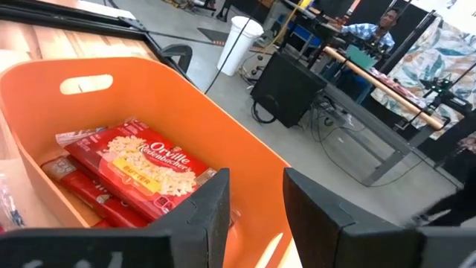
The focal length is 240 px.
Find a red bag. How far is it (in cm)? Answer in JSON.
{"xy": [60, 170], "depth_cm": 25.4}
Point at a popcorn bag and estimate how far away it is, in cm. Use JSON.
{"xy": [151, 173], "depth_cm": 26.7}
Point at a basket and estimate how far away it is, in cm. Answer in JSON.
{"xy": [149, 94], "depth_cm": 33.0}
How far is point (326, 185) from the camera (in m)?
1.96
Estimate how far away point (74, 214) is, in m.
0.18
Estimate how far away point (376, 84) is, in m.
2.02
